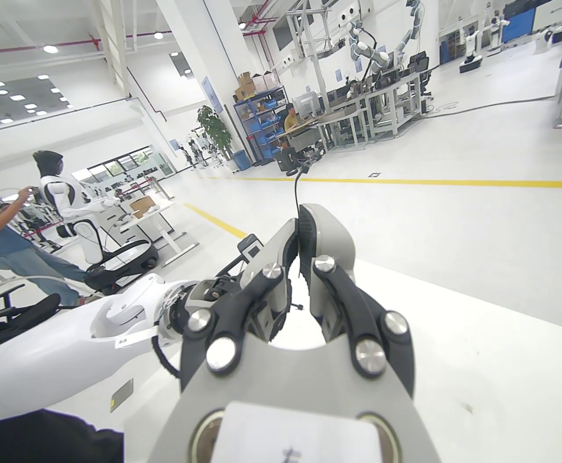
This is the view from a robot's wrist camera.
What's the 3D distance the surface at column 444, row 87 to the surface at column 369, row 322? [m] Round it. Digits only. 6.9
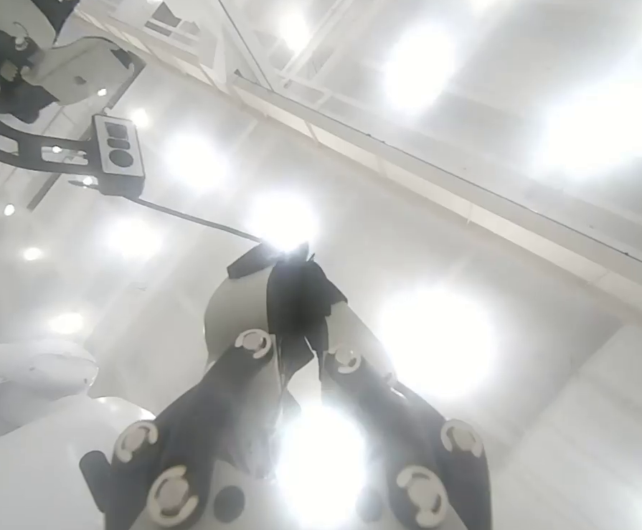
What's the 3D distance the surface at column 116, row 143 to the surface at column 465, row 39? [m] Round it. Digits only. 5.9
